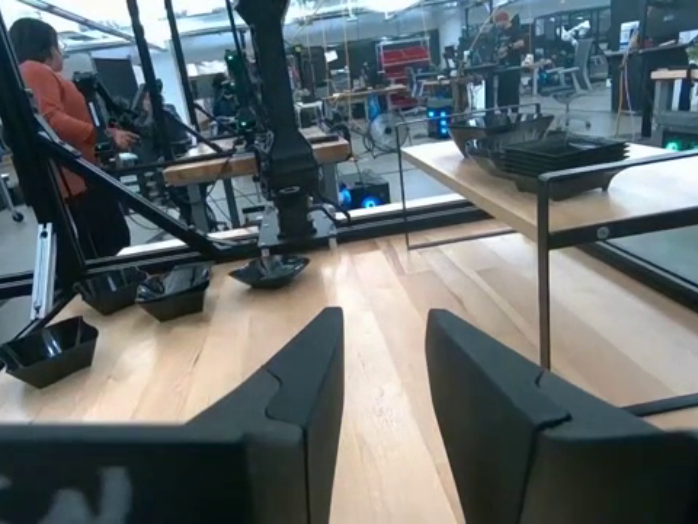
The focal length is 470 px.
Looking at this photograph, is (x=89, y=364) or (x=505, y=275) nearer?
(x=89, y=364)

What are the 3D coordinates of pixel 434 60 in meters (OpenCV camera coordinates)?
(0.594, -1.408, 3.310)

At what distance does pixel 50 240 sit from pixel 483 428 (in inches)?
30.20

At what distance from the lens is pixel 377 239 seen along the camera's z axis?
30.47 inches

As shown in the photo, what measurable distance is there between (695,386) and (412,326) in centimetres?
24.3

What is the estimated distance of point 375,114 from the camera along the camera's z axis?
339.5 cm

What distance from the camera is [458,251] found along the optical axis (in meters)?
0.682

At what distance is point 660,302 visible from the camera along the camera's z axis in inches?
19.23

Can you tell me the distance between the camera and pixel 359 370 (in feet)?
1.432

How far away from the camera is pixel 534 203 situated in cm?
34.0

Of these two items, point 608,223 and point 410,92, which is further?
point 410,92

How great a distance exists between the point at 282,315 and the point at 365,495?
0.285 metres

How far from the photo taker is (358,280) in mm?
631

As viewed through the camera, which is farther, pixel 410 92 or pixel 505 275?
pixel 410 92

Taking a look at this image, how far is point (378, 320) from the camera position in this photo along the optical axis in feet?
1.711

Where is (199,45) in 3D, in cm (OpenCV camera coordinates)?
(-83.9, -121.5, 263.2)

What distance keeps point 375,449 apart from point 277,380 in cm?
29.8

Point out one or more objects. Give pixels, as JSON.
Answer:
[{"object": "person", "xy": [47, 118]}]
